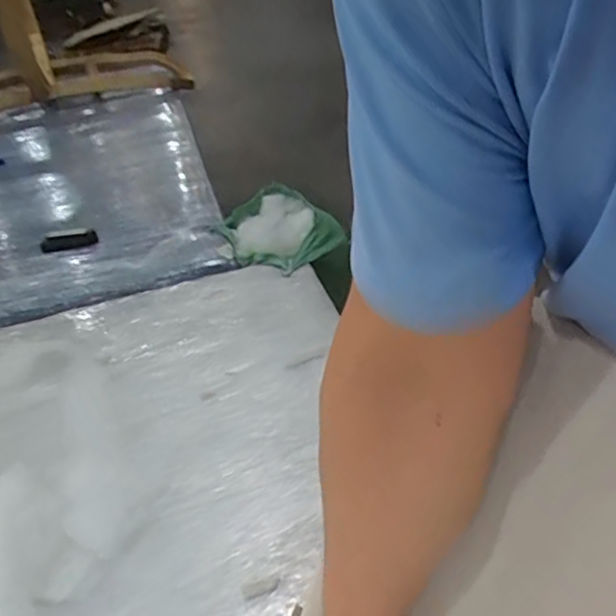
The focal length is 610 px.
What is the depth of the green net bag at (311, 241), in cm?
117.6
